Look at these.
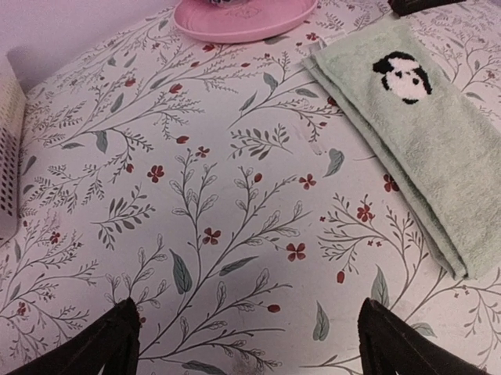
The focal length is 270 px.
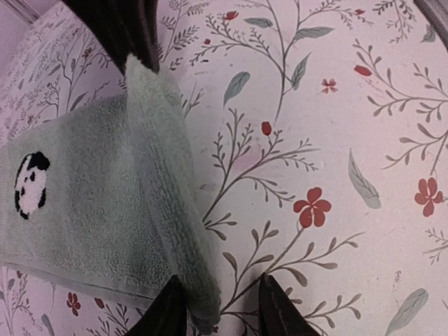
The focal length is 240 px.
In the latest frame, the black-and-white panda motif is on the left.
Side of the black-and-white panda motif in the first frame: right.
